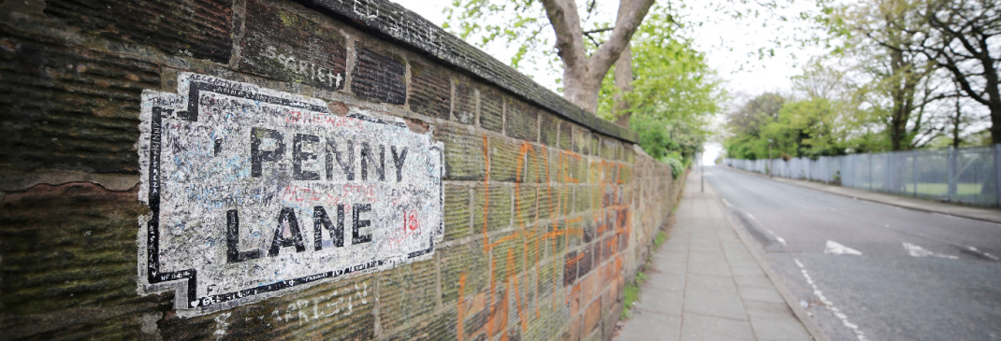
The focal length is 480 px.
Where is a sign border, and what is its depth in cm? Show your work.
Location: (155, 205)
Opposite edges: (149, 199), (443, 220)
Apparent size = √((443 - 149)² + (220 - 199)²) = 295 px
Real size ≈ 72.0 cm
Depth = focal length × real size / apparent size = 480 × 72.0 / 295 = 117.2 cm
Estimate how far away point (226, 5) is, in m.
1.28
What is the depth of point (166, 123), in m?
1.16
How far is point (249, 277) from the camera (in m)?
1.30
